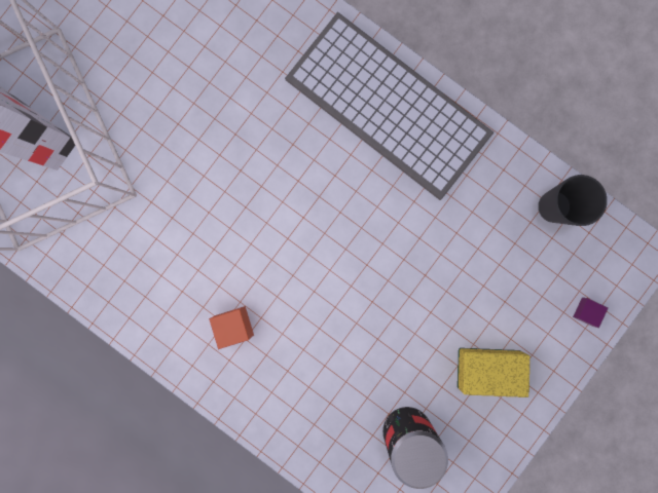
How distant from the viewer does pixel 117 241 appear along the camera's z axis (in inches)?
28.84

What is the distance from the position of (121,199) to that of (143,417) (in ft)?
1.20

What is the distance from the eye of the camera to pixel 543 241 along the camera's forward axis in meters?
0.73

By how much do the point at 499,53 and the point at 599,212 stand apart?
0.94 meters

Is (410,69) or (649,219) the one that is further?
(649,219)

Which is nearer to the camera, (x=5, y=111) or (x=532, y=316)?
(x=5, y=111)

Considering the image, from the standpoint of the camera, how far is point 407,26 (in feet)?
4.68

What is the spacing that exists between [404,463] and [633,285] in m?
0.44

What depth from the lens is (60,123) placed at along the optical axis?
2.421 feet

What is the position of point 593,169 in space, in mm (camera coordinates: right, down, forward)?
(783, -227, 1411)

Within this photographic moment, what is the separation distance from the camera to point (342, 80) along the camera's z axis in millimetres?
719

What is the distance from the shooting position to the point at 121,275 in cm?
73.1

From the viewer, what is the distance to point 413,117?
0.72 m

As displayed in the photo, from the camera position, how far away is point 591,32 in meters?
1.42

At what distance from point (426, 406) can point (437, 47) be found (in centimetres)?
110.5

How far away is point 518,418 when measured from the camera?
721mm

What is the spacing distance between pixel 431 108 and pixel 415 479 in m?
0.52

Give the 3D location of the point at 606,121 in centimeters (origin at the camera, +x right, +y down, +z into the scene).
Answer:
(82.2, -37.0, 141.5)

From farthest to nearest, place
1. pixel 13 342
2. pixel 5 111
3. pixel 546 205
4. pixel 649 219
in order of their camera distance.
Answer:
pixel 649 219, pixel 13 342, pixel 546 205, pixel 5 111

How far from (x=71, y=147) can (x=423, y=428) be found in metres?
0.66

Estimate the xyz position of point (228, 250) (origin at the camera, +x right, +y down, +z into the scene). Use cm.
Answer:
(-15.4, 0.6, 73.1)

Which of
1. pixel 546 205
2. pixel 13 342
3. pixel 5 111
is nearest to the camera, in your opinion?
pixel 5 111
